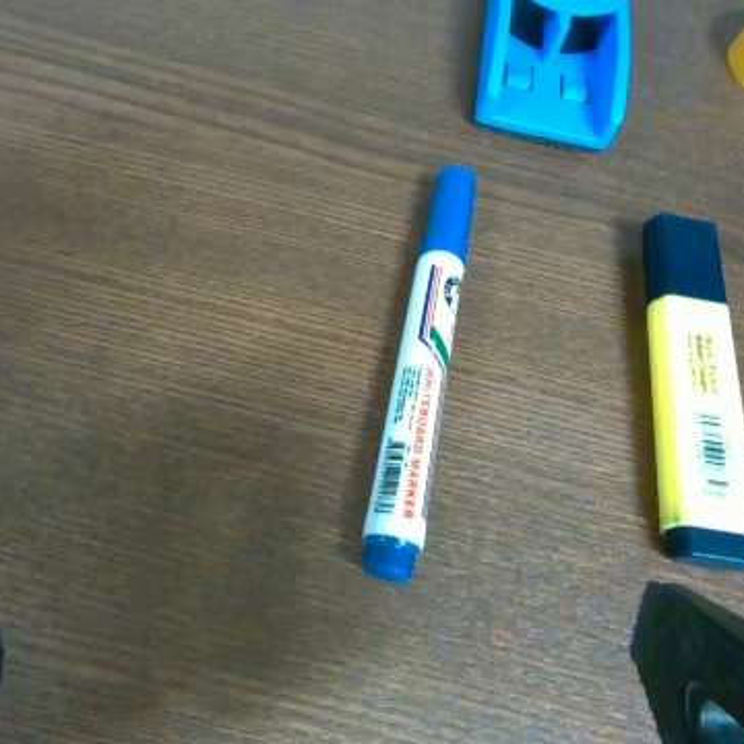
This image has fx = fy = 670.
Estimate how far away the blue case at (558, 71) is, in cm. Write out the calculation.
Actual size ~ 5.5 cm
Edge pixels: (480, 67), (628, 76)
Apparent size = sqrt((628 - 480)**2 + (76 - 67)**2) = 148 px
Depth = focal length * actual size / apparent size = 670 * 5.5 / 148 = 24.9 cm
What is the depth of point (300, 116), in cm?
25.1
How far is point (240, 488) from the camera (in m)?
0.185
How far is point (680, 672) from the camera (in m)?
0.084
